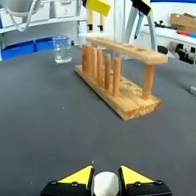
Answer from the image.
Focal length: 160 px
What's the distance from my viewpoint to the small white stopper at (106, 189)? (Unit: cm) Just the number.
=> 8.7
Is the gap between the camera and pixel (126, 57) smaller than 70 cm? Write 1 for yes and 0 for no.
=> 1
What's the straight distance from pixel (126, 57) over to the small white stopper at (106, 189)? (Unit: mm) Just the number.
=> 461
